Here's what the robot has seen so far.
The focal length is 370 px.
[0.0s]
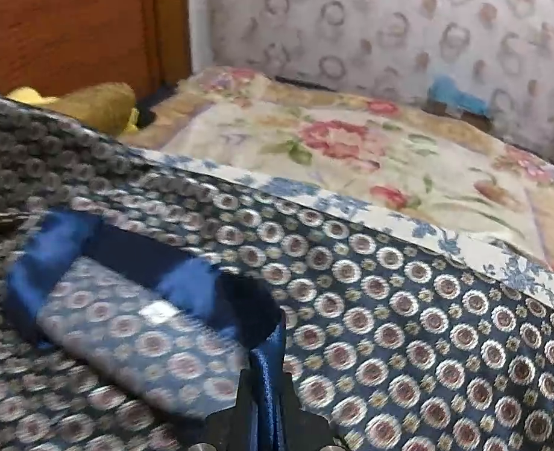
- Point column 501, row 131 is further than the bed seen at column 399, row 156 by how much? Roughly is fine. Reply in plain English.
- by 67 centimetres
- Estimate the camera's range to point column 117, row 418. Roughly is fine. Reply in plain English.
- Depth: 15 centimetres.
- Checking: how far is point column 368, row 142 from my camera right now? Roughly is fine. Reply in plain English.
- It's 104 centimetres away.
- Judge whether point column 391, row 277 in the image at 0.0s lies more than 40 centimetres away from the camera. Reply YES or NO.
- NO
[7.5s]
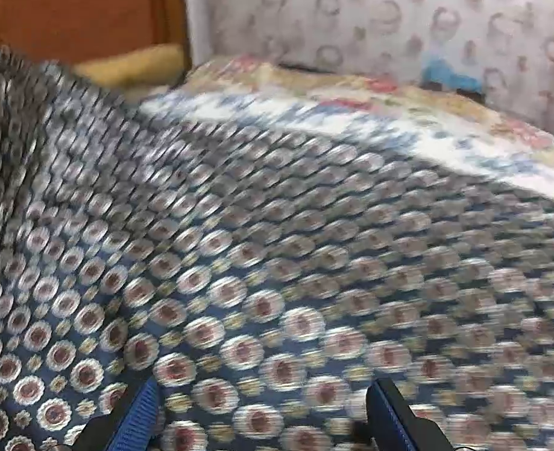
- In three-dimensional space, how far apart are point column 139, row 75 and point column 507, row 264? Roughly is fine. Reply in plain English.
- My estimate is 42 centimetres.
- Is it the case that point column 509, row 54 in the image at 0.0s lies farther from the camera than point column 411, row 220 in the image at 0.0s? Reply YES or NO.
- YES
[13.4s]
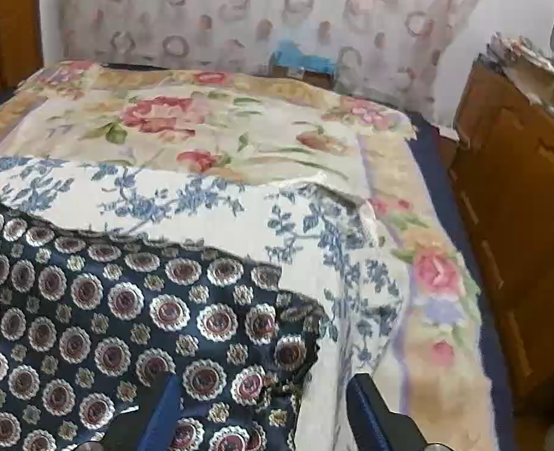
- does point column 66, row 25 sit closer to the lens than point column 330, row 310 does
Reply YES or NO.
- NO
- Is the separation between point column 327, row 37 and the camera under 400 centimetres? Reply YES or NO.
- YES
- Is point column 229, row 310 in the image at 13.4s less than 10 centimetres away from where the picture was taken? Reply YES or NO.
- NO
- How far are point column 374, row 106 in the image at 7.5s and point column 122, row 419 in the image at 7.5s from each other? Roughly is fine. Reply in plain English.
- The distance is about 124 centimetres.
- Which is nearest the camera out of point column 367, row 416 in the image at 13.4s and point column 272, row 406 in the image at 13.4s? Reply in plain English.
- Point column 367, row 416 in the image at 13.4s is closer to the camera.
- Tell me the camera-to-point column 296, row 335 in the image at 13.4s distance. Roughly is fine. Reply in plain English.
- Looks like 15 centimetres.
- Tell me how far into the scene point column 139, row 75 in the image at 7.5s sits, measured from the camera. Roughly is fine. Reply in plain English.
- That's 40 centimetres.
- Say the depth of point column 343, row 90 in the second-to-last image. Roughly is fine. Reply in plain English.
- 128 centimetres.
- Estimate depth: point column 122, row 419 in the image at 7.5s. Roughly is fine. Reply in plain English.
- Somewhere near 8 centimetres.
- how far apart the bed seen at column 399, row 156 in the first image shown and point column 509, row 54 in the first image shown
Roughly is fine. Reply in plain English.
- Just about 117 centimetres.
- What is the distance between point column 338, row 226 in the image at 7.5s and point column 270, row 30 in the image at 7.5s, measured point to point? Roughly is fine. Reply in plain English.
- That's roughly 216 centimetres.
